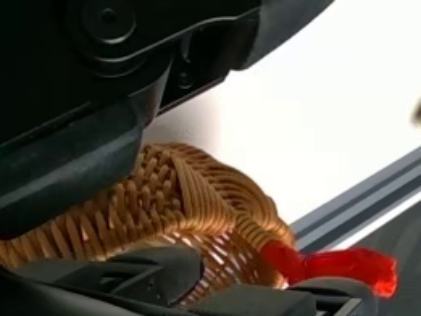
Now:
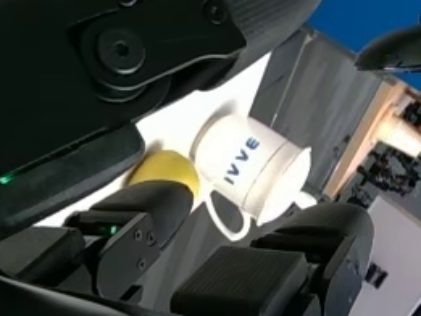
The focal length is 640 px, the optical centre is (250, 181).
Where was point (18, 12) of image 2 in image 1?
on the gripper
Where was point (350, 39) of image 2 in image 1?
out of view
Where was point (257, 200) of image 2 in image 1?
out of view
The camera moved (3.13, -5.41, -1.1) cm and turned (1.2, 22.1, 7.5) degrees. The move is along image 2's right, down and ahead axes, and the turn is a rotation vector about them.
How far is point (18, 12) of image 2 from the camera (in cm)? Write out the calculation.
Same point in image 1: it moves with the camera, so can't triangulate
Depth ≈ 7.8 cm
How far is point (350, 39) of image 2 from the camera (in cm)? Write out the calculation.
Same point in image 1: out of view, so can't triangulate
Depth ≈ 134.0 cm
